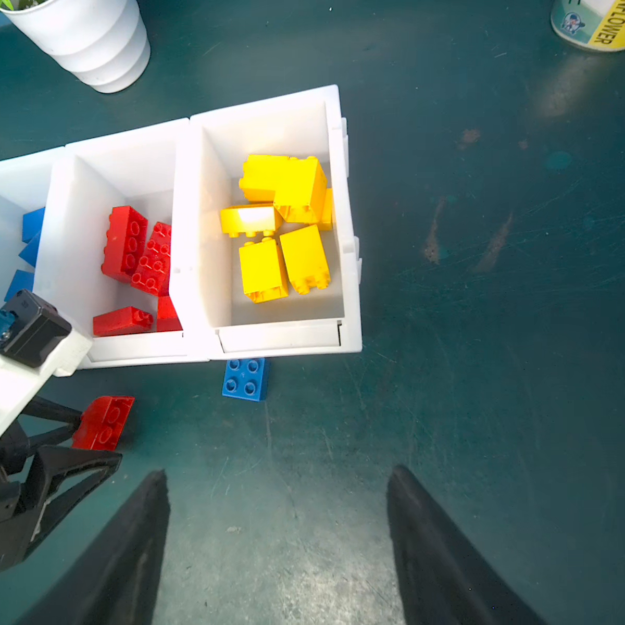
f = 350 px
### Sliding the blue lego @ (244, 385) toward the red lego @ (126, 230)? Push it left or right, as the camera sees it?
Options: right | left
left

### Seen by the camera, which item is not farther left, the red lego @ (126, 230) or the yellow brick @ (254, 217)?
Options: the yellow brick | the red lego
the yellow brick

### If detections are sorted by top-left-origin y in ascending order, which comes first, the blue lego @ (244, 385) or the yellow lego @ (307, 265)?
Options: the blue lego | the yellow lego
the yellow lego

